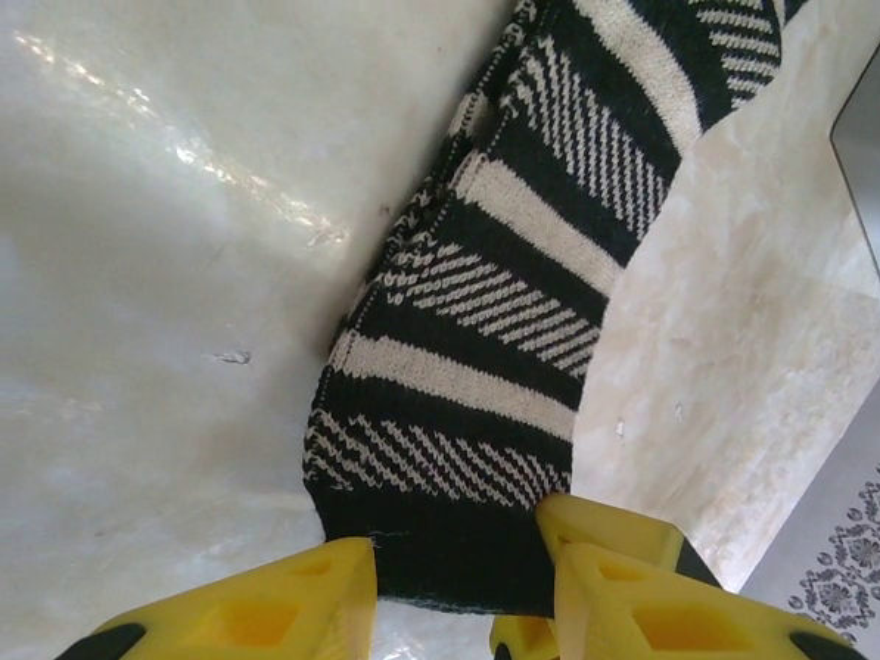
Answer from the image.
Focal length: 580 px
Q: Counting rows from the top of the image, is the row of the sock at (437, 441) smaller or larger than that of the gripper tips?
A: The row number is smaller for the sock at (437, 441).
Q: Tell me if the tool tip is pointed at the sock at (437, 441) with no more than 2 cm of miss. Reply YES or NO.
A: YES
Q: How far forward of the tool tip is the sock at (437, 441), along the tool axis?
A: Something like 4.6 cm.
